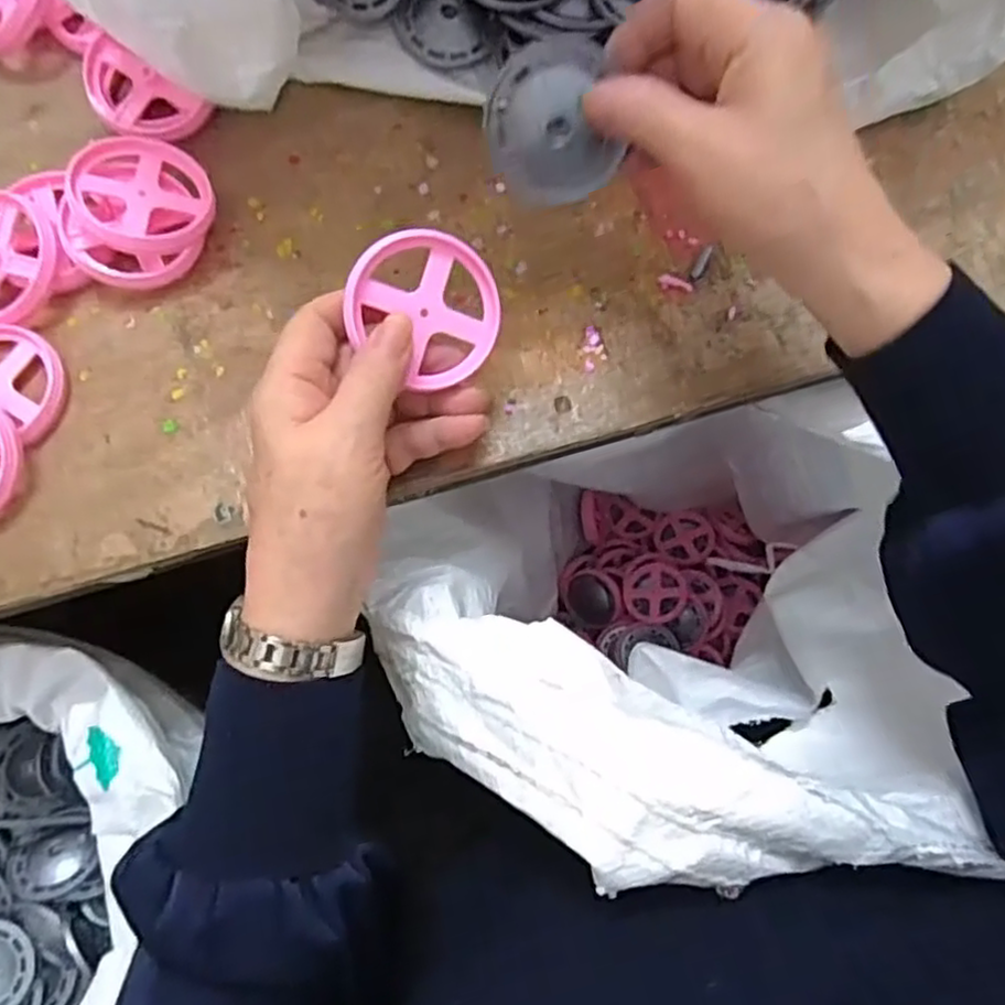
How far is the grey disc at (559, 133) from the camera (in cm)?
29.6
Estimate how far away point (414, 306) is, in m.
0.308
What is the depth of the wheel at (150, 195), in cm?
36.0
